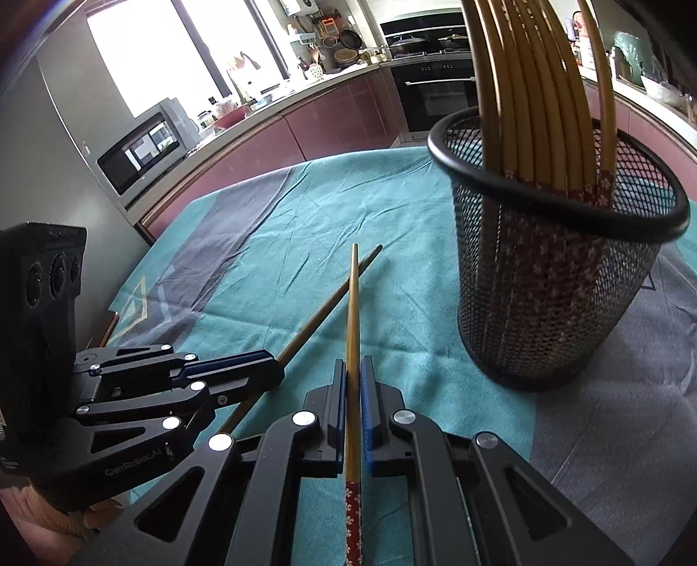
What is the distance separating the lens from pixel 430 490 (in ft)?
0.15

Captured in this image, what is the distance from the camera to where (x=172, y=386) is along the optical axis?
0.352 ft

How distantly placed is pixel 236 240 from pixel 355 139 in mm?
1401

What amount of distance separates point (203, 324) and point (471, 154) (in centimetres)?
21.0

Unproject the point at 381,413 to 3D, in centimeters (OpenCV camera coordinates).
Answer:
(1.0, 3.7, 8.2)

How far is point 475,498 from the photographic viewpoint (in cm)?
5.0

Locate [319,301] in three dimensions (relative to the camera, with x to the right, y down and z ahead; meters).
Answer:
(-0.019, 0.000, 0.163)

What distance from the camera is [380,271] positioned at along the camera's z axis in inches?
6.38

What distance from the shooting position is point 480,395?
0.10 meters

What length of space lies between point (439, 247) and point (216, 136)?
0.81 m

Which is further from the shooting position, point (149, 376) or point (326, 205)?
point (326, 205)

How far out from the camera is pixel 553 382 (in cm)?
8.4

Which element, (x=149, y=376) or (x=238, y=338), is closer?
(x=149, y=376)

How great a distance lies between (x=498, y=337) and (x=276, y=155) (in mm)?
994

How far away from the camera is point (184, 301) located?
0.732 ft

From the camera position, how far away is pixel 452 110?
1.57m
